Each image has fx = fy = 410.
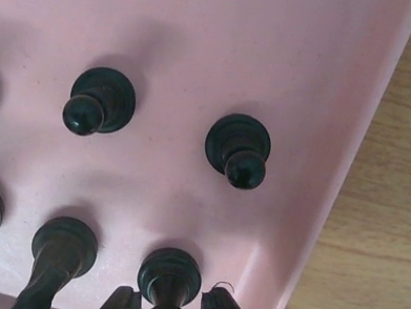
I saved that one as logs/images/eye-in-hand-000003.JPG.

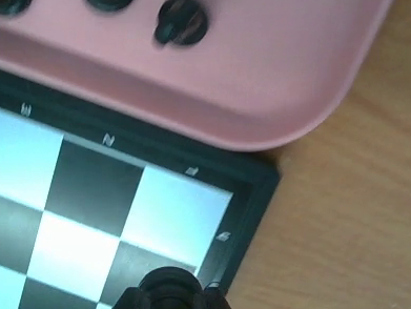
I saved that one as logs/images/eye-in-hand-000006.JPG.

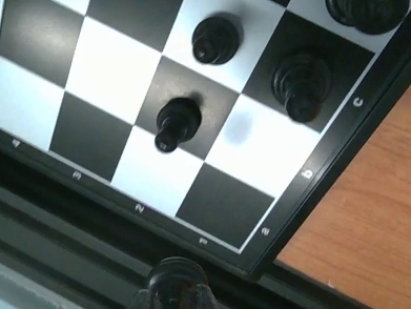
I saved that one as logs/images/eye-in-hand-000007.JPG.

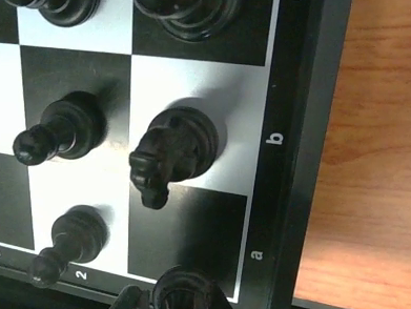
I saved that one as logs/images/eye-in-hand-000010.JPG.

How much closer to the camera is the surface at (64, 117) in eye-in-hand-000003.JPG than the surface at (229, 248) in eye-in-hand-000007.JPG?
0.102 meters

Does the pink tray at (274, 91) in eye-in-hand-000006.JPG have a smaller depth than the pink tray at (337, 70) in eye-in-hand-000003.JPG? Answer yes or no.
No

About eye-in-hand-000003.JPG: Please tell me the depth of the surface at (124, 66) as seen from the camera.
0.099 meters

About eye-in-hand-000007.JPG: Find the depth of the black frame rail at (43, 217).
0.220 meters

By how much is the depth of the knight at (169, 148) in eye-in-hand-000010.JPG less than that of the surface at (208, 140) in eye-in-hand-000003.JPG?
0.023 meters

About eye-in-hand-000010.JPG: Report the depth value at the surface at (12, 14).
0.102 meters

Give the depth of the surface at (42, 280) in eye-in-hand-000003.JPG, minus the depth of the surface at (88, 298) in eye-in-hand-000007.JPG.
-0.152 meters

